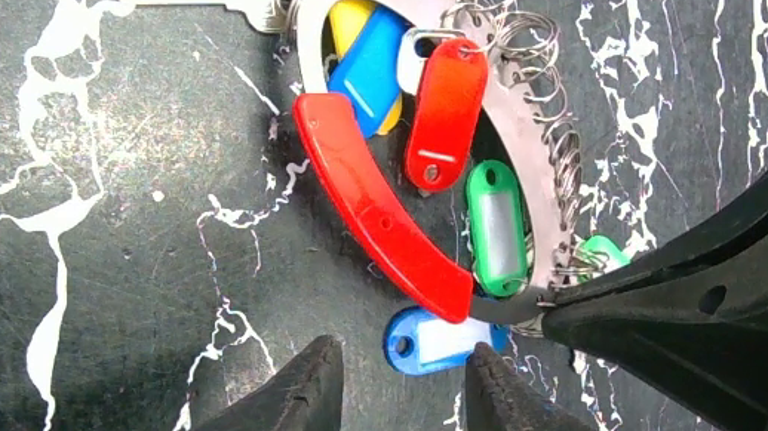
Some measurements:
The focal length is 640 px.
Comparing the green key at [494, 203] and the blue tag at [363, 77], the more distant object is the green key.
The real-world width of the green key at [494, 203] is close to 0.019 metres.
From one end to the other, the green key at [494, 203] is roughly 0.047 metres.
